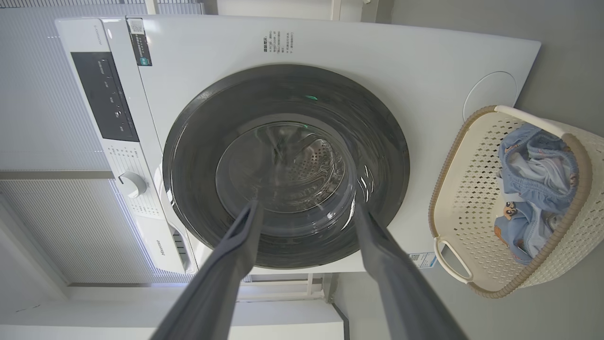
Q: Hey, which is nearer the camera, pixel column 130, row 31 or pixel column 461, row 165?
A: pixel column 130, row 31
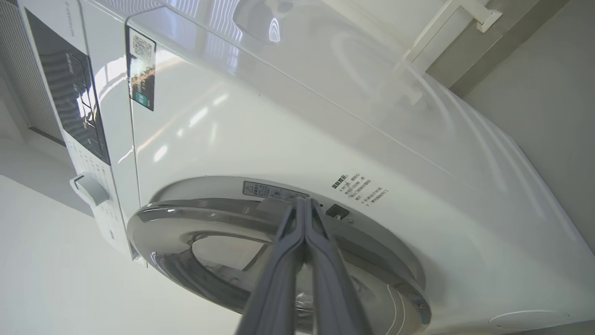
Q: Hey, which is nearer the camera, pixel column 460, row 208 or pixel column 493, row 166?
A: pixel column 460, row 208
